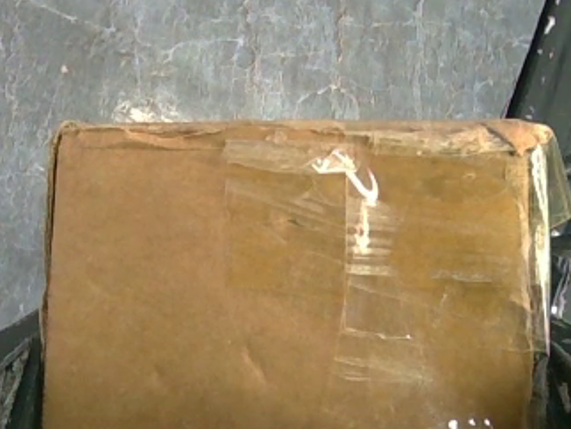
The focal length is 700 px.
Point (x=360, y=70) has a depth from the camera of 0.36m.
Of point (x=18, y=11) and point (x=353, y=426), the one in front from the camera's view is point (x=353, y=426).
The camera sees point (x=242, y=112) at a depth of 0.33m.
A string stretched from point (x=18, y=11) to point (x=405, y=392) would measure 0.26m.
The estimated depth of point (x=75, y=179) from the camera is 0.10m.
